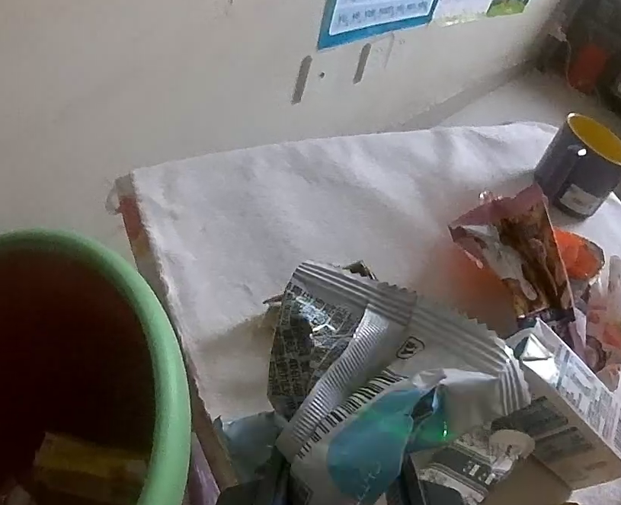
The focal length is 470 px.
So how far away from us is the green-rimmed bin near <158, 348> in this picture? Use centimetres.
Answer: 21.2
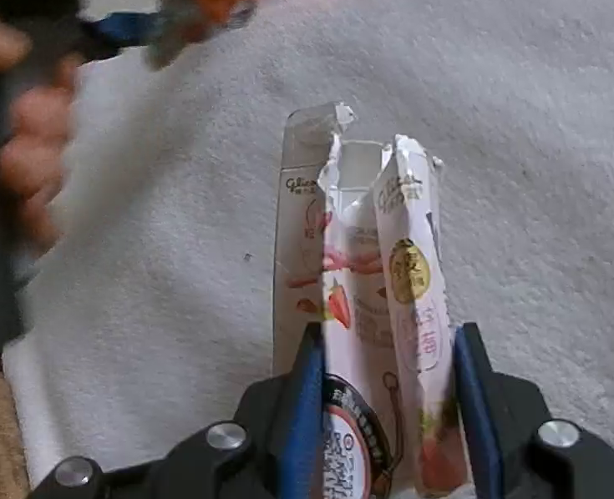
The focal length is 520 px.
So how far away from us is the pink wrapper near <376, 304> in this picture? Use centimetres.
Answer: 11.5
